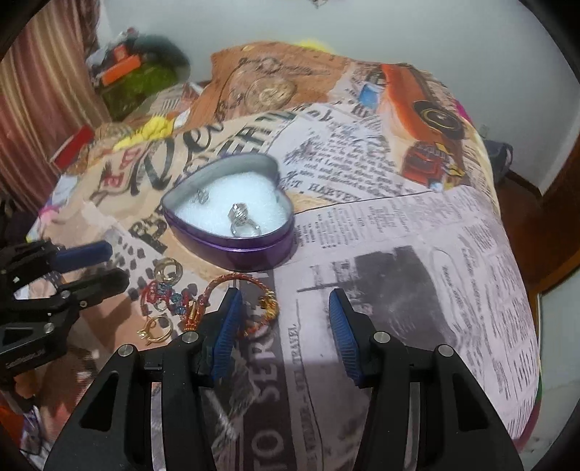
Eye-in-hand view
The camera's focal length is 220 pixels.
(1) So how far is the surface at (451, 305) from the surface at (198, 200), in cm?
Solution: Approximately 21cm.
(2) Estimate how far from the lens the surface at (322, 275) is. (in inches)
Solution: Approximately 6in.
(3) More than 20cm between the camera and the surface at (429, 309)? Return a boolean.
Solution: False
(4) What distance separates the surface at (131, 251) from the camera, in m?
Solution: Approximately 0.16m.
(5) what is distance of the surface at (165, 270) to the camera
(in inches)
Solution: Approximately 6in.
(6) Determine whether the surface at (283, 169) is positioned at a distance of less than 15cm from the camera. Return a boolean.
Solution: False
